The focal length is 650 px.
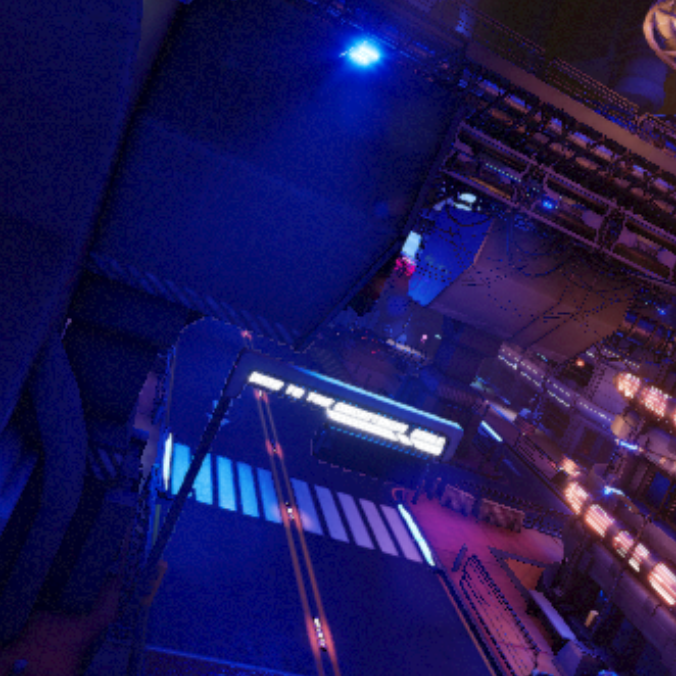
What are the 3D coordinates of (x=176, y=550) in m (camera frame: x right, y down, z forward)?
(-4.49, 5.86, 20.07)

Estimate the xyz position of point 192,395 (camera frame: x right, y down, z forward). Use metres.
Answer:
(-6.61, 2.41, 31.74)

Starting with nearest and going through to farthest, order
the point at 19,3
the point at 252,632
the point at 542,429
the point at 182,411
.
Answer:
the point at 19,3, the point at 252,632, the point at 182,411, the point at 542,429

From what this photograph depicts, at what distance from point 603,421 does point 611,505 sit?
29.4 m

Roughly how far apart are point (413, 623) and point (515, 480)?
21.1 meters

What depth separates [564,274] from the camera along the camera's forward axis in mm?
32280

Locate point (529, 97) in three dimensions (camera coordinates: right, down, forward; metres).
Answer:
(8.53, -10.72, 27.16)

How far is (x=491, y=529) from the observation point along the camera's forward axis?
102 ft

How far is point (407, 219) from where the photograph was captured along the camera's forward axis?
1166cm

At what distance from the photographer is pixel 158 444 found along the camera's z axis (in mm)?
25240

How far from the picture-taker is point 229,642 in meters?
17.5

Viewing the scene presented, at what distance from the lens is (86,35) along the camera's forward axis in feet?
24.9

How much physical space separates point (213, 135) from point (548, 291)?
1101 inches

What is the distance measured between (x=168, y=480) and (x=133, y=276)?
11.1 metres

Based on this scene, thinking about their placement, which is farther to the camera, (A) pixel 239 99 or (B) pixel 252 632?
(B) pixel 252 632

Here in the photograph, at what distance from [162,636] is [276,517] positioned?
778 cm

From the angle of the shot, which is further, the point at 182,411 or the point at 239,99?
the point at 182,411

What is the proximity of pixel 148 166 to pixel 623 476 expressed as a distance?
2034cm

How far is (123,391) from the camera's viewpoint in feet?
51.5

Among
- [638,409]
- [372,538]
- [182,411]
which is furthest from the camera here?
[182,411]

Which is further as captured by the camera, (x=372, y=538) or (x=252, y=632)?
(x=372, y=538)

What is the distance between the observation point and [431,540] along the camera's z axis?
27.4 m

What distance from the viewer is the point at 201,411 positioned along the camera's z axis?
99.5 ft
